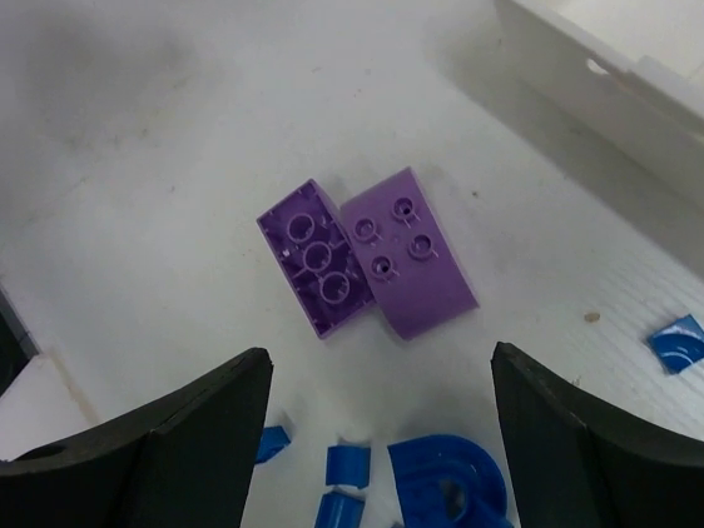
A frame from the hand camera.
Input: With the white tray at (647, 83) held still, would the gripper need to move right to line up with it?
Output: Yes
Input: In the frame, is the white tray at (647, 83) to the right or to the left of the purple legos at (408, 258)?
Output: Right
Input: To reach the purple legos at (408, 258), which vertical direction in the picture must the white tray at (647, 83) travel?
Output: Down
